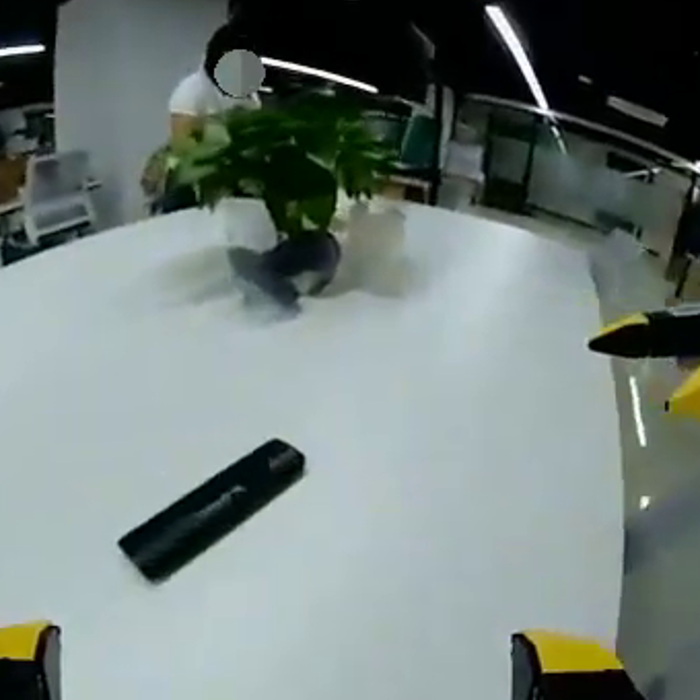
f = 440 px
I'd like to know the width of the black remote. Reply in plain English. For the black remote, the width is 38 mm.
Which is farther from the spot the photo was taken from, the black remote or the potted plant? Reply in plain English. Measured from the camera, the farther of the black remote and the potted plant is the potted plant.
